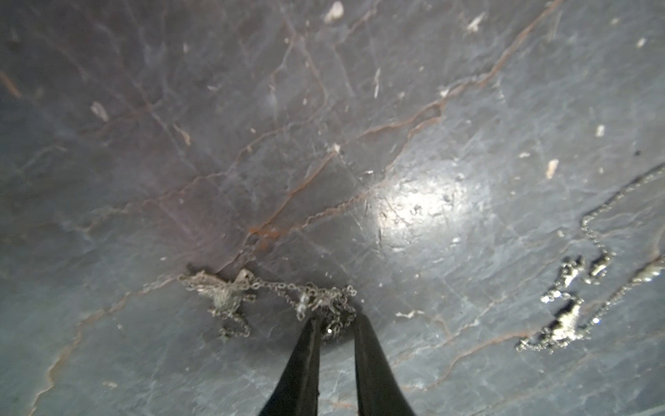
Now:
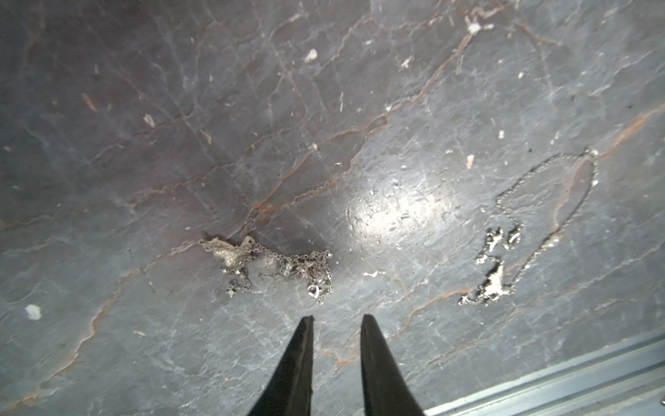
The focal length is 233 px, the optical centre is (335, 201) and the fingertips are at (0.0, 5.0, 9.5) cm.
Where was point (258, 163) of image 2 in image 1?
[257, 171]
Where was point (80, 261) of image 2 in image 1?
[24, 300]
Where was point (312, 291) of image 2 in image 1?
[329, 335]
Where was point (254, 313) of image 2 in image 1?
[254, 361]
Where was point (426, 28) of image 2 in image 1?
out of view
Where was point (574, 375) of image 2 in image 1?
out of view
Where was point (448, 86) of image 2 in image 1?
[534, 59]
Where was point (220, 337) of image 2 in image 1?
[212, 389]
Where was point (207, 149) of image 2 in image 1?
[185, 153]
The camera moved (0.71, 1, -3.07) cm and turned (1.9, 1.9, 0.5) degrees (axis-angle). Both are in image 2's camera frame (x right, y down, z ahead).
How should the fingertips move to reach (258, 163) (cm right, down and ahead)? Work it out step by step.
Match in image 1: (257, 171)
Lens distortion: small
Corrected for the turn = (257, 171) rotated by (-1.9, -1.9, -0.5) degrees = (248, 179)
Disparity in y = 179 − 163 = 16 px
Pixels from centre = 179 − 201 = -22 px
Depth = (focal length × move down − pixels from centre × move ahead) ÷ disparity = (233 × 1 − (-22) × (-3.07)) ÷ 16 = (233 − 67.54) ÷ 16 = 165.46 ÷ 16 = 10.3 cm
Right of the camera = (x − centre x) × depth ÷ focal length = (258 − 335) × 10.3 ÷ 233 = -3.4 cm
Down from the camera = (y − centre y) × depth ÷ focal length = (163 − 201) × 10.3 ÷ 233 = -1.7 cm
Offset = (right, down, depth) − fingertips = (-3.4, -1.7, 10.3) − (0.0, 5.0, 9.5) = (-3.4, -6.7, 0.8) cm
Between the fingers? no
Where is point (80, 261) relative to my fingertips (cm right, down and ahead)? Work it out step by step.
Match in image 1: (24, 300)
Lens distortion: small
Corrected for the turn = (24, 300) rotated by (-1.9, -1.9, -0.5) degrees = (-3, 317)
Disparity in x = -3 − 80 = -83 px
Pixels from centre = -3 − 335 = -338 px
Depth = (focal length × move right − pixels from centre × move ahead) ÷ disparity = (233 × 0.71 − (-338) × (-3.07)) ÷ (-83) = (165.43 − 1037.66) ÷ (-83) = -872.23 ÷ (-83) = 10.5 cm
Right of the camera ≈ -11.6 cm
Down from the camera ≈ 2.5 cm
Offset = (right, down, depth) − fingertips = (-11.6, 2.5, 10.5) − (0.0, 5.0, 9.5) = (-11.6, -2.5, 1.0) cm
Between the fingers? no
